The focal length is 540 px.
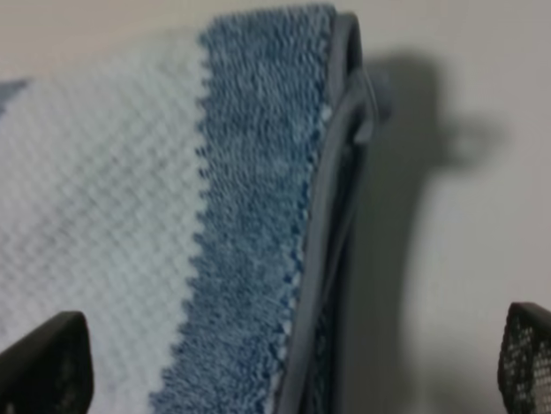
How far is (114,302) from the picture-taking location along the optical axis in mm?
202

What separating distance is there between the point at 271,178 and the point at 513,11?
0.336ft

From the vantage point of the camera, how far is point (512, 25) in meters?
0.188

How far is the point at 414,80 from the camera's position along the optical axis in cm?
19.7

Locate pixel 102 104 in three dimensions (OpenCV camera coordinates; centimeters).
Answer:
(-6.8, -4.0, 21.4)

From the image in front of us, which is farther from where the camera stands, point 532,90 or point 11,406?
point 532,90

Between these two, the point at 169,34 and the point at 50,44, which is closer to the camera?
the point at 169,34

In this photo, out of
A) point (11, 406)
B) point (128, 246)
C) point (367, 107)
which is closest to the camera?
point (11, 406)

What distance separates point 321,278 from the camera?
17.5cm

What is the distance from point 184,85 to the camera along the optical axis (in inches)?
7.98

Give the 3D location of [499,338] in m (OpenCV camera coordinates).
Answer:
(0.072, 0.042, 0.173)

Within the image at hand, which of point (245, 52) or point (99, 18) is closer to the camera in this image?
point (245, 52)

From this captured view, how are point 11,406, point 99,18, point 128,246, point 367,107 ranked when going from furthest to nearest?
1. point 99,18
2. point 128,246
3. point 367,107
4. point 11,406

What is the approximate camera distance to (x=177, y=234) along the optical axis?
0.649ft

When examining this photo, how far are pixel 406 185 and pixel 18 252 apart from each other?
0.510 feet

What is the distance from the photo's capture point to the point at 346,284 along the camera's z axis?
0.596 feet

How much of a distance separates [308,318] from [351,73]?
8.1 cm

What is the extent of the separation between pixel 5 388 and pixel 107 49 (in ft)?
0.633

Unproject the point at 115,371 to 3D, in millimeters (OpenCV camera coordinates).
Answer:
(-54, 56, 185)

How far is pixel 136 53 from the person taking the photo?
21.5 cm

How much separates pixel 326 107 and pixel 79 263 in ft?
0.367

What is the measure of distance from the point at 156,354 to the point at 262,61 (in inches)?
4.30

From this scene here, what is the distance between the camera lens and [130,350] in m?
0.195
